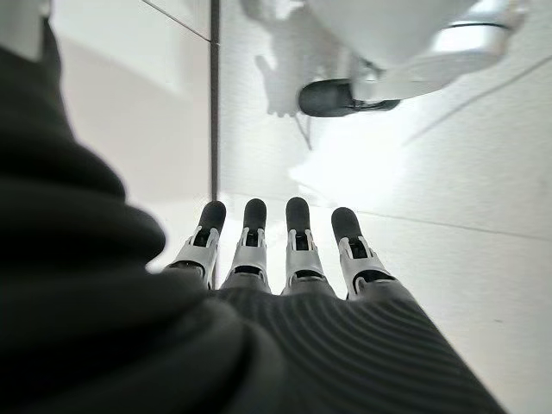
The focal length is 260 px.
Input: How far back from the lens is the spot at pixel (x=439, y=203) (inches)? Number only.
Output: 19
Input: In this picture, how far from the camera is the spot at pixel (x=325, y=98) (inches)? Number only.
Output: 18
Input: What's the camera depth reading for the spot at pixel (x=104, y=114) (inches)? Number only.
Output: 11
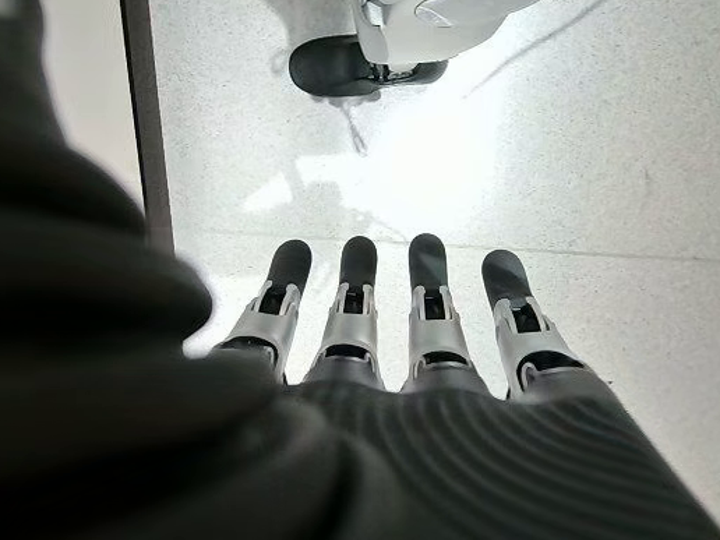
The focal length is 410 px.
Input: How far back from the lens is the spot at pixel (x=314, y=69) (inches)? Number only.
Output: 18
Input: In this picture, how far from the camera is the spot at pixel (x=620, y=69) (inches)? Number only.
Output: 18
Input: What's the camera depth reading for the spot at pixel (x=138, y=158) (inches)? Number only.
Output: 17
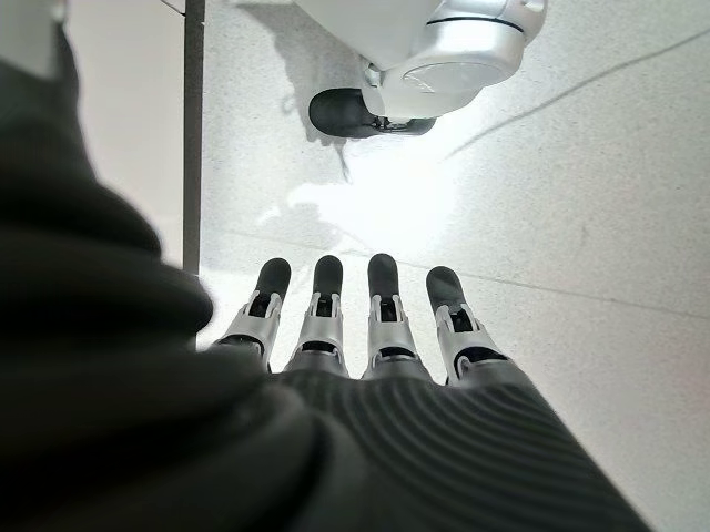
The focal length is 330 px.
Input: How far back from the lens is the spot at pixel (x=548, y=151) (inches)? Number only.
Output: 18
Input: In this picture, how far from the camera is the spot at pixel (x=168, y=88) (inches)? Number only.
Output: 15
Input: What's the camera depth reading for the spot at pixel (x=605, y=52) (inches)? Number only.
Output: 16
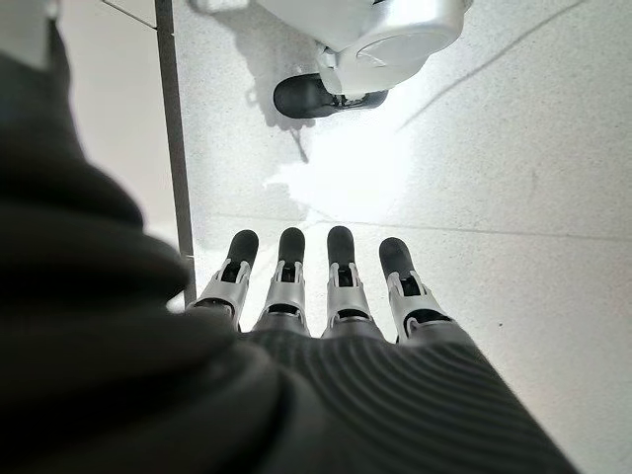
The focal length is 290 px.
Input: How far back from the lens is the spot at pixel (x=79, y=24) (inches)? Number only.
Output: 11
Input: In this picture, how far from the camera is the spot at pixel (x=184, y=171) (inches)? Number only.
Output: 21
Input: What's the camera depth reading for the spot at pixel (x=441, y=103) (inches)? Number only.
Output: 18
